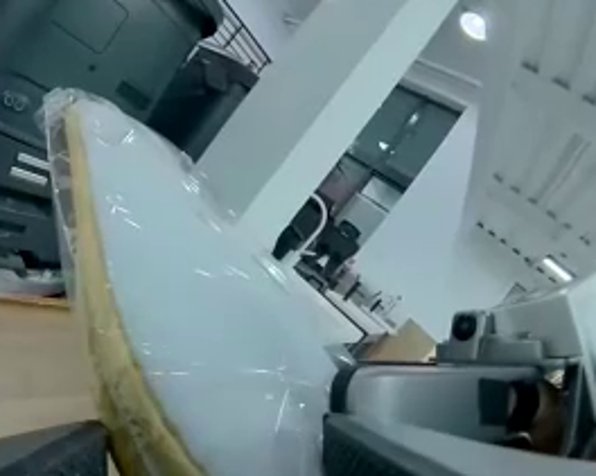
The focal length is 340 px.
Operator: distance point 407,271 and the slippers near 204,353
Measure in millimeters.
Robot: 5856
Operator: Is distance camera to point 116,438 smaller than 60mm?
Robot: no
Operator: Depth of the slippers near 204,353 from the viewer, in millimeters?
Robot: 94
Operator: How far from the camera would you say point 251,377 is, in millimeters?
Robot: 99
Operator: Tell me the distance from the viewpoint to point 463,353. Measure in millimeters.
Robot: 199
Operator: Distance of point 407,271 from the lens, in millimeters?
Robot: 5631
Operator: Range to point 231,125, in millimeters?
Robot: 906
